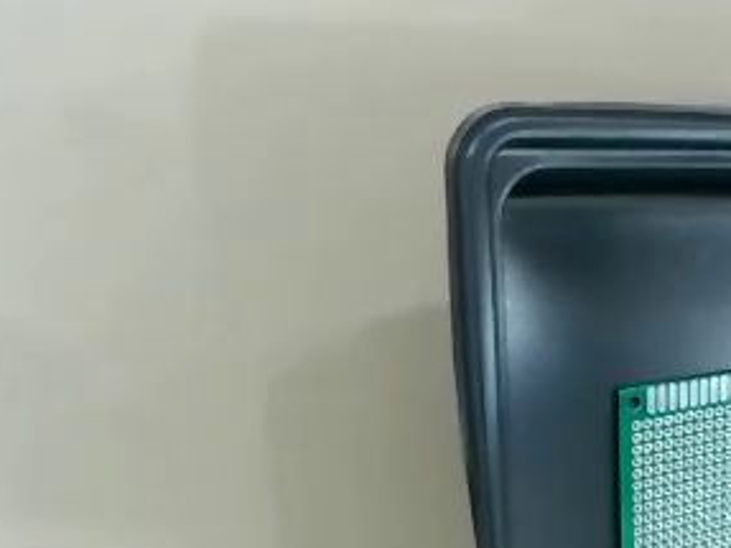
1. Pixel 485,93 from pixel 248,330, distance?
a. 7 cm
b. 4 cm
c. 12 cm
a
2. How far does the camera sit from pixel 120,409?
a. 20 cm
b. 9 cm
a
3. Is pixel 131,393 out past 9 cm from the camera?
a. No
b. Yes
b
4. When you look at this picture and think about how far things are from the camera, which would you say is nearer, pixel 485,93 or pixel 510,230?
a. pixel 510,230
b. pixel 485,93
a
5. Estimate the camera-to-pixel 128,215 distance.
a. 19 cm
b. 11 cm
a
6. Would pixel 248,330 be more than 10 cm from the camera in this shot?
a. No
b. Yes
b
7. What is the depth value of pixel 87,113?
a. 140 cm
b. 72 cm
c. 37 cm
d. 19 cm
d
